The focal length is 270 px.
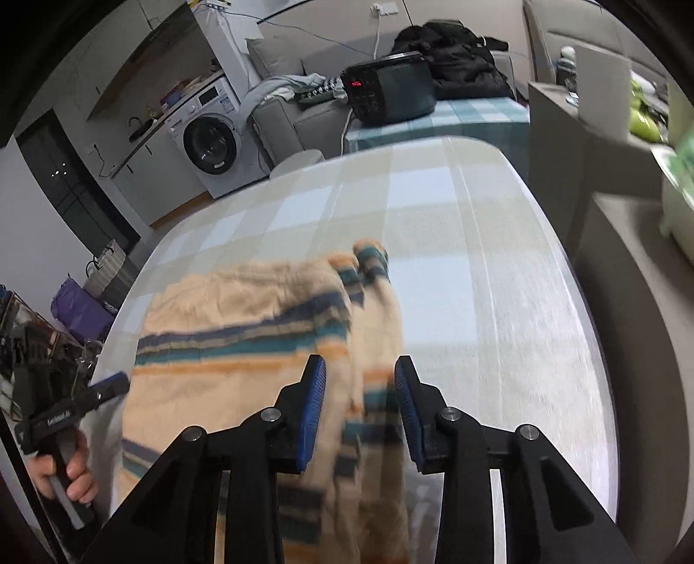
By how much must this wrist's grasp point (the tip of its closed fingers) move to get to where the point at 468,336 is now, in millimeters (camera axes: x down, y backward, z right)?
(-12, -25, 69)

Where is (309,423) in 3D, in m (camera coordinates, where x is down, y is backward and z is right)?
(0.038, -0.074, -0.014)

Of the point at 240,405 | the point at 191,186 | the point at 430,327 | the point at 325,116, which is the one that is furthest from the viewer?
the point at 191,186

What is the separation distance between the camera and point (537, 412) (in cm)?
11.0

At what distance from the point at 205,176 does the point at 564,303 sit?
2.366 m

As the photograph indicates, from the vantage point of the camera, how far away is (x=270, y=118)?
122.7 centimetres

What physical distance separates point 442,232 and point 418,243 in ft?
0.078

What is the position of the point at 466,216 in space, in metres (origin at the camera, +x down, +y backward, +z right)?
(-0.073, -0.218, 0.099)

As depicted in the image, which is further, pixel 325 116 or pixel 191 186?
pixel 191 186

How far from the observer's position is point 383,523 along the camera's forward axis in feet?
0.275

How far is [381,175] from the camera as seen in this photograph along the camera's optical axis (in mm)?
309

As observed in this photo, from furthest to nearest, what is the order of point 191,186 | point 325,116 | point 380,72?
point 191,186 > point 325,116 > point 380,72

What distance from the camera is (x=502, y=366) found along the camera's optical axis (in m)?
0.134

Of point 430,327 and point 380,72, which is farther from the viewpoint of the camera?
point 380,72

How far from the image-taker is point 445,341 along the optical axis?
15.8 cm

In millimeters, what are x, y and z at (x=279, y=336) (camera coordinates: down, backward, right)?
(23, -152, -46)

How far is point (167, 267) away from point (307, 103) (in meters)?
1.451

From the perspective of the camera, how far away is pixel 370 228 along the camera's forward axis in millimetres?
249

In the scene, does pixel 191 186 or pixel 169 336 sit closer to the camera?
pixel 169 336

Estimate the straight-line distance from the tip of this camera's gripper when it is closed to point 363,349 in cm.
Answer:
1.1

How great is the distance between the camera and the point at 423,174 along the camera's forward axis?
282mm

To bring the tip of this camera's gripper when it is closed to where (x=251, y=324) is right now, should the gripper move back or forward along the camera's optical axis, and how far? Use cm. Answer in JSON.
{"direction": "forward", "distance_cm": 3.9}

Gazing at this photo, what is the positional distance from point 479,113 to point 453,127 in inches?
4.84

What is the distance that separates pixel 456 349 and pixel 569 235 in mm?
404

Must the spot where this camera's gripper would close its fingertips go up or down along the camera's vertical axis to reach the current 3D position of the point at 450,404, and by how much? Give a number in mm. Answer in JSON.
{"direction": "down", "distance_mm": 23}

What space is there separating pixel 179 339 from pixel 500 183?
33.7 centimetres

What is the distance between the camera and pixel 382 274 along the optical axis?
0.598ft
